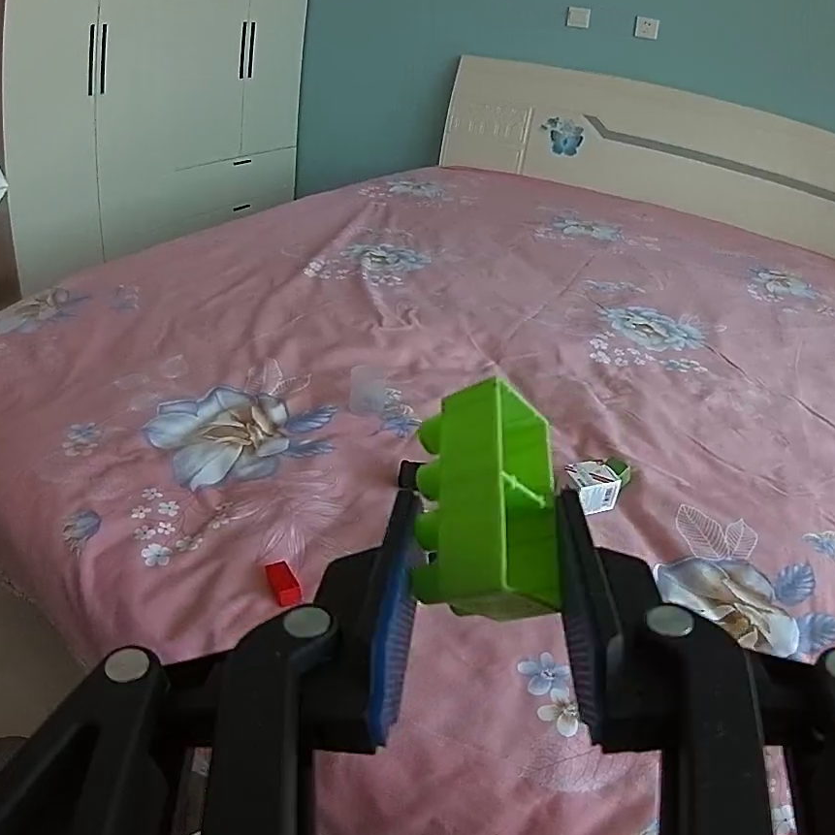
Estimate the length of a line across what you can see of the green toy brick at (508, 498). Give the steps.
Actual size ≈ 2.2 cm
Edges: (435, 502), (554, 496)
Apparent size = √((554 - 435)² + (502 - 496)²) = 119 px
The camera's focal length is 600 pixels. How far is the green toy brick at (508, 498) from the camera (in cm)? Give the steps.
Depth = focal length · actual size / apparent size = 600 · 2.2 / 119 = 11.1 cm
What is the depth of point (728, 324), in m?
1.250
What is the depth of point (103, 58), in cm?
164.2
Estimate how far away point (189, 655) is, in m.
0.436
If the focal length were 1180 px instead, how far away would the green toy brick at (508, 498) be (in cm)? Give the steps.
Depth = focal length · actual size / apparent size = 1180 · 2.2 / 119 = 21.8 cm
